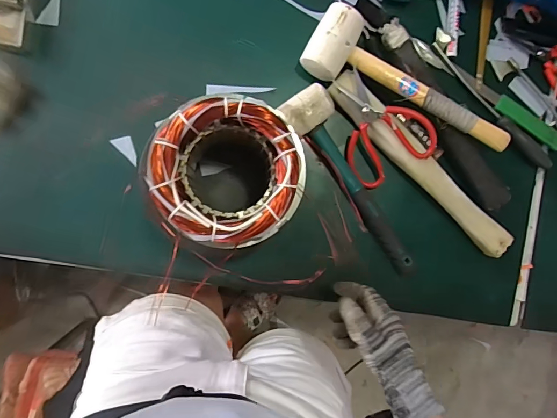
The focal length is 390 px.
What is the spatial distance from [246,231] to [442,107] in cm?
31.7

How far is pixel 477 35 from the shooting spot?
1.786 ft

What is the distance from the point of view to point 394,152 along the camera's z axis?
0.52 metres

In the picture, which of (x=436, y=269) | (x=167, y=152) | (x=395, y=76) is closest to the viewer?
(x=167, y=152)

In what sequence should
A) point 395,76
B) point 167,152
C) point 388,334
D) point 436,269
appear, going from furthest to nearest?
point 436,269
point 395,76
point 388,334
point 167,152

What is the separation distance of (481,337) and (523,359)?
0.541 feet

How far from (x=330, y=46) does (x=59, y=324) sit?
1.09 m

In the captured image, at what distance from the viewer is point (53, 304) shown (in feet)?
3.85

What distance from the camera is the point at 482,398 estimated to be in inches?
50.30

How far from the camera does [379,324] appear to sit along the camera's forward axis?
416 millimetres

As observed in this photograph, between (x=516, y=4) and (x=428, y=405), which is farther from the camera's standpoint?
(x=516, y=4)

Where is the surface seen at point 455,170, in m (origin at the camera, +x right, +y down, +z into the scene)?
(0.254, -0.056, 0.543)

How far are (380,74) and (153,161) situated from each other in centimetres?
31.3

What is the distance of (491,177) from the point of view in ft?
1.69

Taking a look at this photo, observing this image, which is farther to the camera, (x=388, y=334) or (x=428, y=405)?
(x=388, y=334)

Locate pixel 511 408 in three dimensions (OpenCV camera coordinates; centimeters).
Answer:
(83.1, 71.3, 133.3)

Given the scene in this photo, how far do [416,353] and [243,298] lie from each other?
0.57 metres

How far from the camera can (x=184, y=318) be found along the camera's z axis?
1.789 feet

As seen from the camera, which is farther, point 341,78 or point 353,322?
point 341,78

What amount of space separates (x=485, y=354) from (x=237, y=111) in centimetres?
136.5

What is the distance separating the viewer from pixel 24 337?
3.752ft

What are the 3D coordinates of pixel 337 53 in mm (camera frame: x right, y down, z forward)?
(75, -197, 494)

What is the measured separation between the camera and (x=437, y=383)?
1179mm
